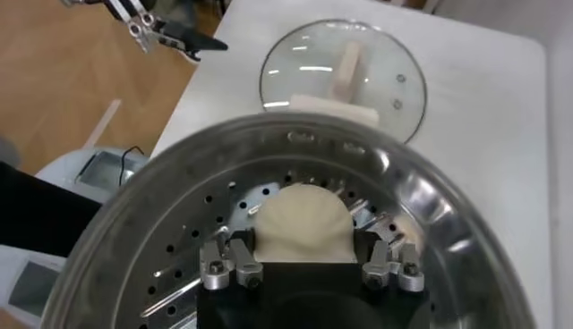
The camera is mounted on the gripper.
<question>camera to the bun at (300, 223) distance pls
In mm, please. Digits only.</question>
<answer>228</answer>
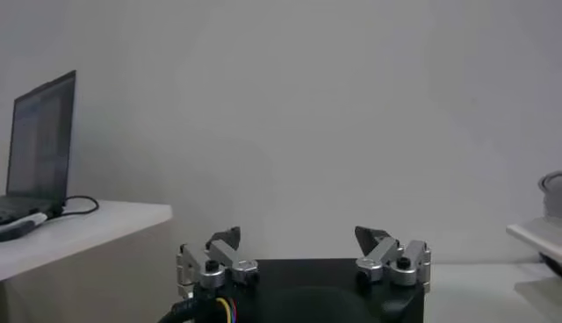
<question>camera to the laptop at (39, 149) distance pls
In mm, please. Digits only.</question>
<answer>628</answer>
